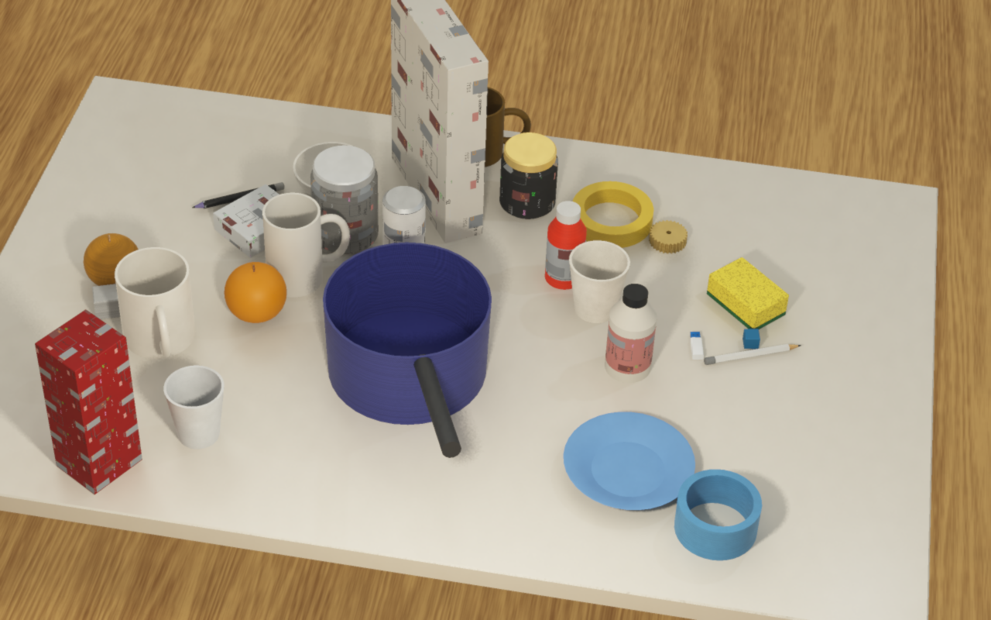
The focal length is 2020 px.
Tell me how far into the scene the jar at <529, 176> sits, measured from the camera. Report lengths in cm. Leave out the unit.
Answer: 262
What's the camera's distance to the pen at <233, 197>? Report lengths in cm. Leave out the unit.
Answer: 267
From the camera, how far is pixel <385, 102>? Report lengths in cm. Leave out the unit.
Answer: 398
Can you tell how far the cup at <195, 404> is from the camera? Report lengths in cm. Leave out the unit.
Answer: 238
So how far away from us is pixel <252, 248> in this picture? Report lengths in cm. Leave out the unit.
Answer: 259
From the camera, how far is the pot at <408, 322>? Report lengths in cm. Leave out the unit.
Answer: 252
Estimate how far from the lens pixel <151, 251> is. Report lengths in cm. Leave out the unit.
Answer: 246
